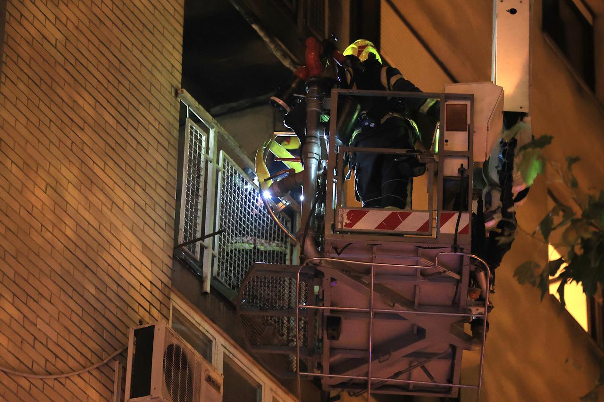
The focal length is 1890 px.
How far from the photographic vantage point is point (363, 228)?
1642cm

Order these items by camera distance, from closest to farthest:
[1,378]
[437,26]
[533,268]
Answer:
[533,268] → [1,378] → [437,26]

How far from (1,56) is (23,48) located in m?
0.74

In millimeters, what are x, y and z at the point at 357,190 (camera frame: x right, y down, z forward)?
(535, -105, 18266)

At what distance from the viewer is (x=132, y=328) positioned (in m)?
17.5

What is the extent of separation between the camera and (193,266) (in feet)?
71.5

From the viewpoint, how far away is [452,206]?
1698cm

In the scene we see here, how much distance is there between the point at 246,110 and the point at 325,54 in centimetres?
930

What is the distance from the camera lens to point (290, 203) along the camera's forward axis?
1987 centimetres

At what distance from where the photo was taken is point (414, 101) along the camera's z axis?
18016 millimetres

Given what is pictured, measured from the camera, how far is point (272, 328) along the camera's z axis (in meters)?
24.7

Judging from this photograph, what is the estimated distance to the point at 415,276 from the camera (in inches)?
681

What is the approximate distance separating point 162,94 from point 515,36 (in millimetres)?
4221

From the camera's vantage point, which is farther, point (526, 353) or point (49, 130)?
point (526, 353)

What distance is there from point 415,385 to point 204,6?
775 centimetres

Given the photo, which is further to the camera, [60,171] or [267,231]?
[267,231]

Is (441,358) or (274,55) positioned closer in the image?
(441,358)

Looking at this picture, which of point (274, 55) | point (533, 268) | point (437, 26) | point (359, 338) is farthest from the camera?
point (437, 26)

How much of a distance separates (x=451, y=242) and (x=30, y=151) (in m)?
3.86

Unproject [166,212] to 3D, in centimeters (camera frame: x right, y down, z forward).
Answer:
(-142, 12, 1995)

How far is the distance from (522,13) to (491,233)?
8.17 feet

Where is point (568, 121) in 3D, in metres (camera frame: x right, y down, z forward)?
(4.76, -1.42, 33.87)

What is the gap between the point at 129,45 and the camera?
2006cm
